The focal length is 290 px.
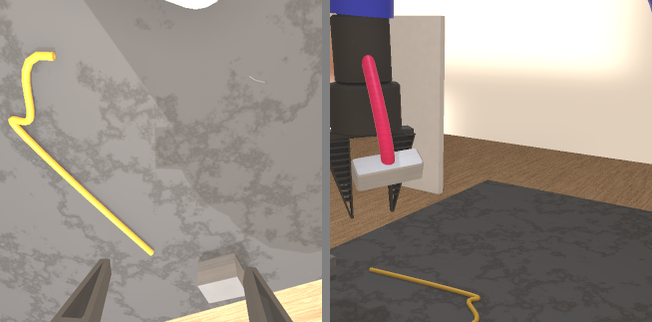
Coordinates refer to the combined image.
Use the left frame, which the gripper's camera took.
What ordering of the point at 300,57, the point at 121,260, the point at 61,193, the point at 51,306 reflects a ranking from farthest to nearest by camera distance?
1. the point at 51,306
2. the point at 121,260
3. the point at 61,193
4. the point at 300,57

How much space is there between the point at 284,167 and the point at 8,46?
0.841 feet

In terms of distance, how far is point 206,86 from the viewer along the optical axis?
0.764 ft

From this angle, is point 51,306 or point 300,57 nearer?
point 300,57

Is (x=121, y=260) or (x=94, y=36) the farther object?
(x=121, y=260)

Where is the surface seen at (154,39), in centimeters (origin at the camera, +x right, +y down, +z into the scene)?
(-0.5, -9.3, 21.9)

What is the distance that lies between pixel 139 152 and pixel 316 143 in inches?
6.10

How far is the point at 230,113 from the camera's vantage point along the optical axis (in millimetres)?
242

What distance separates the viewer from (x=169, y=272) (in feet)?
1.144

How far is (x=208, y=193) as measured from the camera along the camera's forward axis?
285mm

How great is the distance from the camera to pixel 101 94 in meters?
0.246

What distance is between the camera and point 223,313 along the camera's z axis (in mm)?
1508

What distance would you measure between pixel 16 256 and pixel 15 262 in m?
0.011

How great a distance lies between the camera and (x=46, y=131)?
0.270 meters

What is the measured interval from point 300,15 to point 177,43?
87 millimetres

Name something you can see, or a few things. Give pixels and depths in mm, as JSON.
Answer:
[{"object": "block", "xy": [220, 278], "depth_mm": 301}]

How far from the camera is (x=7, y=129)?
0.898ft

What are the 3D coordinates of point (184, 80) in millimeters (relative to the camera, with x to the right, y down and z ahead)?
(19, -65, 232)
